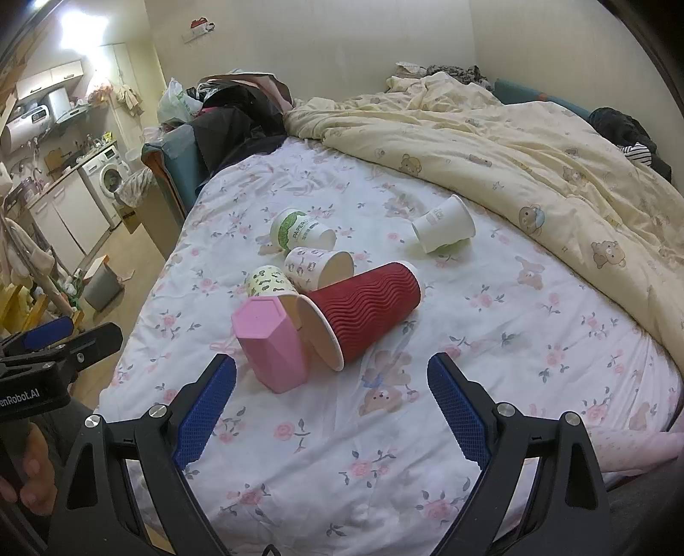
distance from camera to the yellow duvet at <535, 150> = 17.6 in
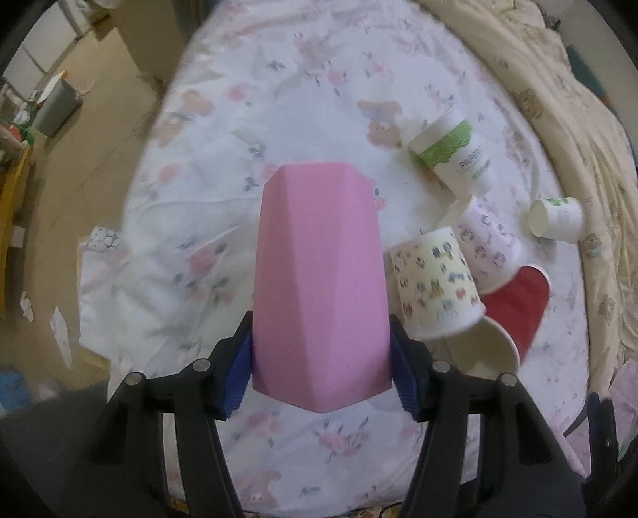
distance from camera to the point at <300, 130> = 7.8 in
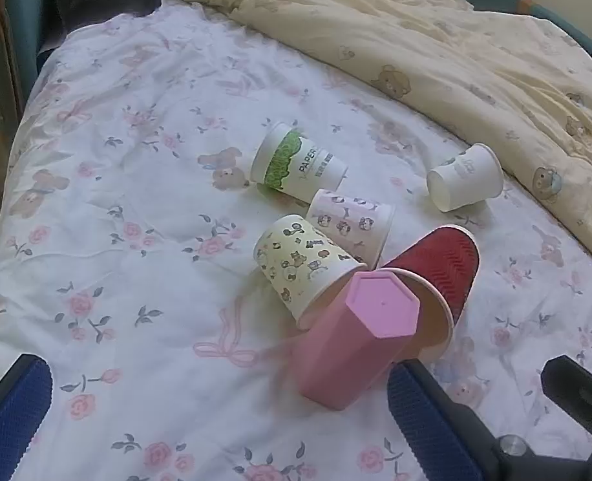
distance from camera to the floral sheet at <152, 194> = 14.4 in
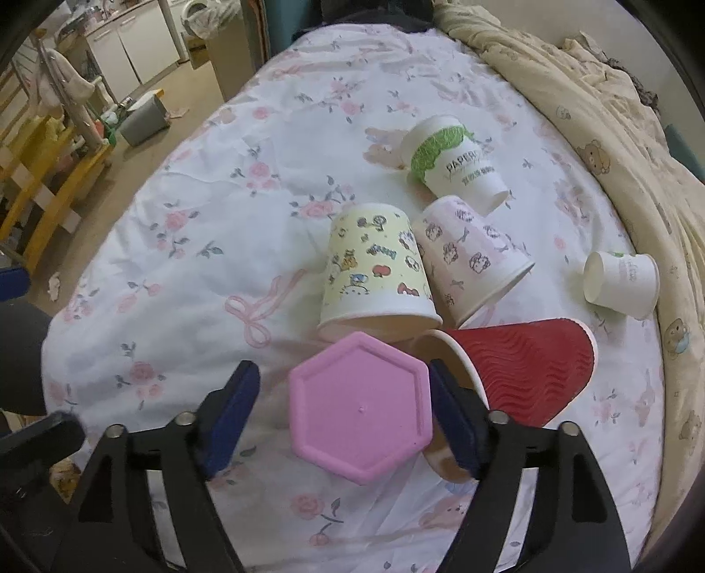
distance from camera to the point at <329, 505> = 5.4 in
